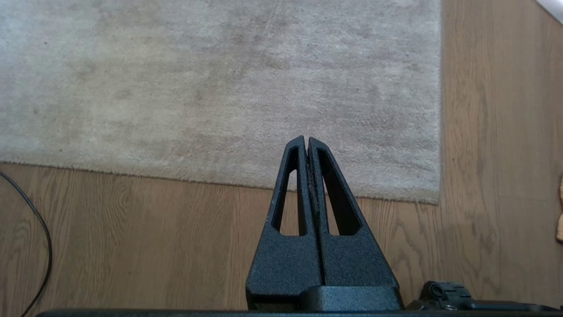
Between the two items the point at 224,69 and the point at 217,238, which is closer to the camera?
the point at 217,238

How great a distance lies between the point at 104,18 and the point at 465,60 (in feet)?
3.177

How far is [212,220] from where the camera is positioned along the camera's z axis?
0.682m

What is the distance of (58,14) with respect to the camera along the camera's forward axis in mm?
762

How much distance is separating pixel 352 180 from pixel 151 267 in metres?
0.520

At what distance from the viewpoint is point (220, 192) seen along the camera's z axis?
0.692 m

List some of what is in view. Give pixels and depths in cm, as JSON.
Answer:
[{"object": "rug", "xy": [219, 88], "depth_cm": 72.9}]

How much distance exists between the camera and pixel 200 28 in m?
0.757

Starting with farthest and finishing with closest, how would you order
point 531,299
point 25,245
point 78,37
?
point 78,37, point 25,245, point 531,299

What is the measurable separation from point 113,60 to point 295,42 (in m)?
0.481

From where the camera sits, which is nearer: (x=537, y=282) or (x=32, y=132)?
(x=537, y=282)

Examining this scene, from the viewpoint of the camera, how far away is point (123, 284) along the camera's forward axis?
666mm

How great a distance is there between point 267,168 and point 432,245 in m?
0.428

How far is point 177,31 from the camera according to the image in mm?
755

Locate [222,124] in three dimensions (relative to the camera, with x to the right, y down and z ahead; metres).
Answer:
(-0.146, -0.097, 0.713)

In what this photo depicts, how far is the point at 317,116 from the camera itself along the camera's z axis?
0.713 m

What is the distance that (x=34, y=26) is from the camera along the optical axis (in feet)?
2.479

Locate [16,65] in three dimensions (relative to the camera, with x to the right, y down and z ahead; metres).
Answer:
(-0.688, -0.255, 0.737)
